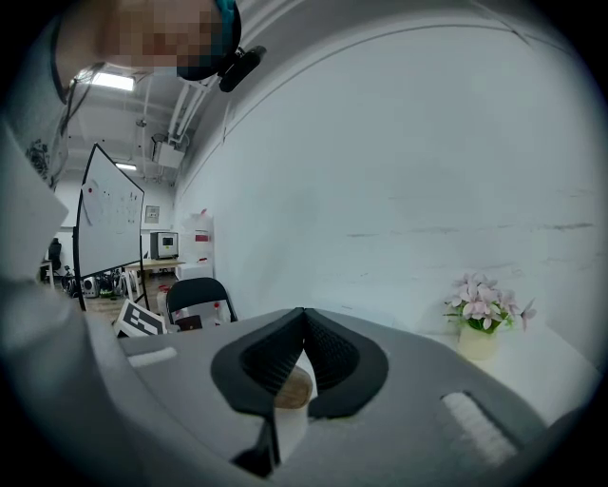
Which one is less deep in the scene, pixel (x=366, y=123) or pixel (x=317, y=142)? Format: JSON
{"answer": "pixel (x=366, y=123)"}

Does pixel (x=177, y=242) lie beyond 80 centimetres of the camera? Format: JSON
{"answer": true}

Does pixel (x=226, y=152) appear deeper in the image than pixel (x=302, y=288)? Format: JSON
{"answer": true}

